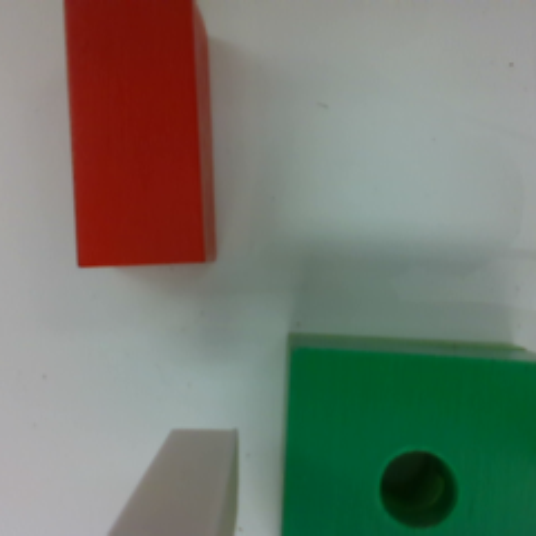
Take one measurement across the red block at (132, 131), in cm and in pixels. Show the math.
Physical span ≈ 3.2 cm
Endpoints: (71, 134), (210, 129)
Span in the image = √((210 - 71)² + (134 - 129)²) = 139 px
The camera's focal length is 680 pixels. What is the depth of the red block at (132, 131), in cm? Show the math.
Distance from the camera = focal length · physical span / span in the image = 680 · 3.2 / 139 = 15.7 cm
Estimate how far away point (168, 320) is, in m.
0.18
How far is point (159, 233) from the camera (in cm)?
15.2
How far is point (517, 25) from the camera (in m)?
0.18
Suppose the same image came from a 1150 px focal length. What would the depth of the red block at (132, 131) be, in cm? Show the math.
Distance from the camera = focal length · physical span / span in the image = 1150 · 3.2 / 139 = 26.5 cm
